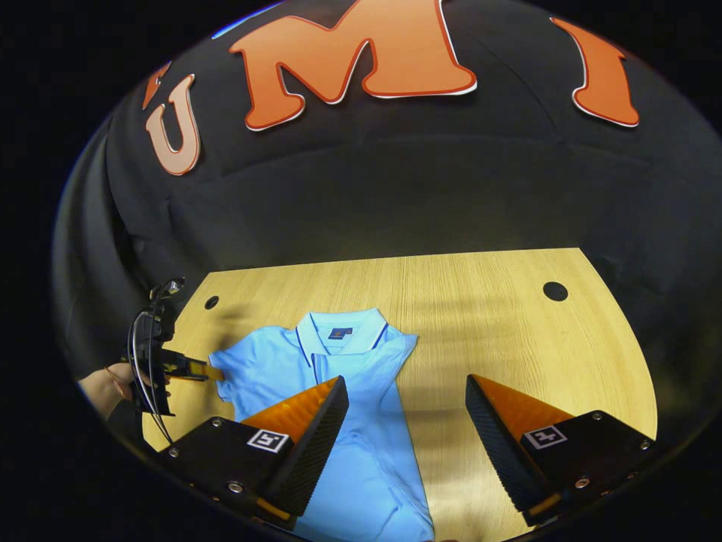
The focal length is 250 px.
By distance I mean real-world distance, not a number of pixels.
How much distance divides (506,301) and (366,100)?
1.465 ft

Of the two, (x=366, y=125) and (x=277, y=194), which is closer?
(x=366, y=125)

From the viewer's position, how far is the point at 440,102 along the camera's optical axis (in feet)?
0.800

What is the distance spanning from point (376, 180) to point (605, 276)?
0.606 meters

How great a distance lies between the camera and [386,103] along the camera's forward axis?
0.862ft

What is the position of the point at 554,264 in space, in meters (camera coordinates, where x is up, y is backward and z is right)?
(0.020, -0.410, 0.425)

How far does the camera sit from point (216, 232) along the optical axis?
22.70 inches

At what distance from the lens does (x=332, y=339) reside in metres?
0.411

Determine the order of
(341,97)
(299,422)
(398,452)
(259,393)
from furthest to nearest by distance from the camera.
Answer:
(259,393)
(341,97)
(398,452)
(299,422)

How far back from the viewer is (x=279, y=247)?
1.924ft

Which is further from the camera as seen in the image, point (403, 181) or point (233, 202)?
point (233, 202)

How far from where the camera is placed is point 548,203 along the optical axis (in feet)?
1.101

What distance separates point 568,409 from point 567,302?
0.237 m

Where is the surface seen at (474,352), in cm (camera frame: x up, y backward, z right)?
(-14.2, -31.8, 17.0)

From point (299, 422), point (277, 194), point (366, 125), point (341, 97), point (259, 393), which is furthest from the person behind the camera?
point (277, 194)

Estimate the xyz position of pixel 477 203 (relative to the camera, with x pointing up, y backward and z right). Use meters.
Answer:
(0.142, -0.385, 0.206)

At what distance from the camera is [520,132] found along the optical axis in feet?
0.800

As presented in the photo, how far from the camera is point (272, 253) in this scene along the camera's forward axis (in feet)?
2.001

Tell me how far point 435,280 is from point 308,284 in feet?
0.946

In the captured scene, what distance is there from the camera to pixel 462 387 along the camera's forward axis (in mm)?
279

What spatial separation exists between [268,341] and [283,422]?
1.263 ft

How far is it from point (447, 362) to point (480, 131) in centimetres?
39.8

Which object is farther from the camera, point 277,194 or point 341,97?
point 277,194
